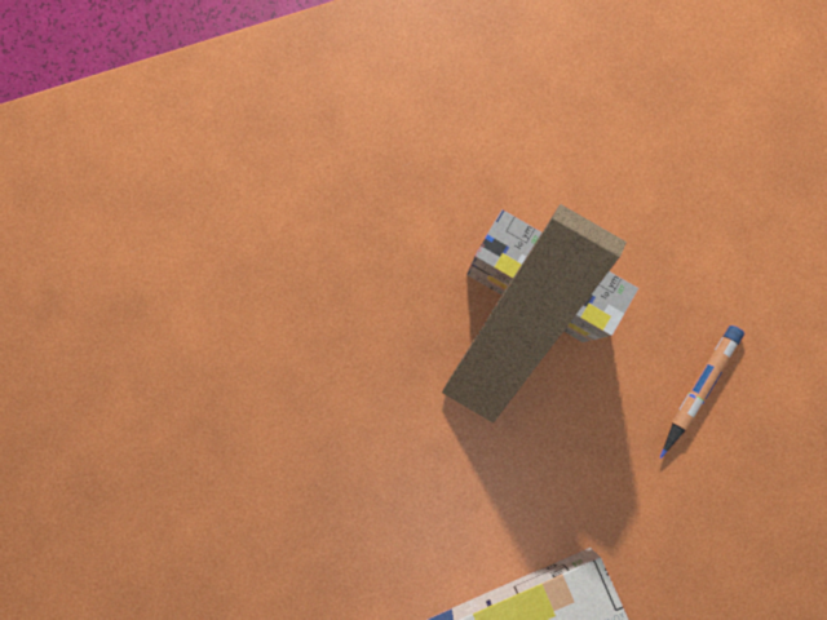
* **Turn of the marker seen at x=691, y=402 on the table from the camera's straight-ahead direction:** 35°
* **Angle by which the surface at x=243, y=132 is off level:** 0°
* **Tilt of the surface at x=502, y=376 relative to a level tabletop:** 53°
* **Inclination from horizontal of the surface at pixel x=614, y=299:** 0°
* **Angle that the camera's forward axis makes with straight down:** 5°
